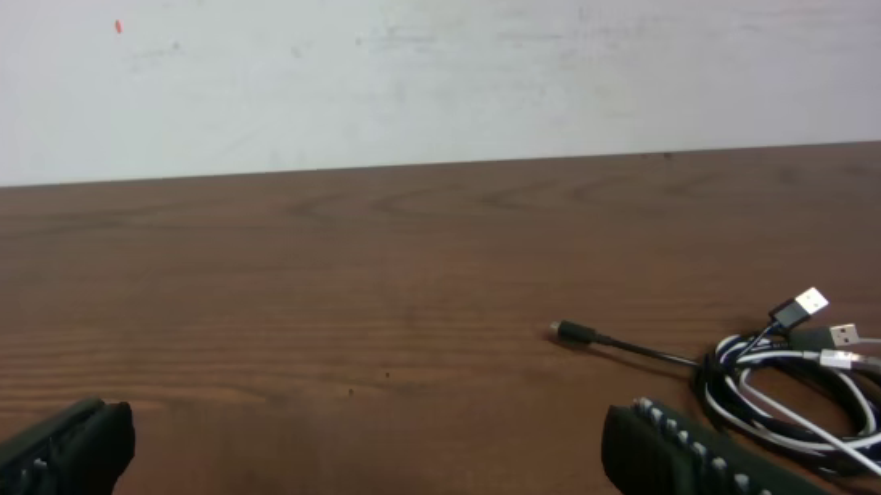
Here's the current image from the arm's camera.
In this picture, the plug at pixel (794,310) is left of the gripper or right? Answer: Relative to the gripper, the plug at pixel (794,310) is on the right.
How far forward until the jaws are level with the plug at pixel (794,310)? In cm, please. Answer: Ignoring sideways offset, the plug at pixel (794,310) is ahead of the fingertips along the approach axis by 19 cm.
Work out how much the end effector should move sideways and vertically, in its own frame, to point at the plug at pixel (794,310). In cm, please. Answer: To center the plug at pixel (794,310) on the tool axis, the gripper moves 26 cm to the right and 10 cm down.
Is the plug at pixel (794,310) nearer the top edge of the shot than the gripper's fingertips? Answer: Yes.
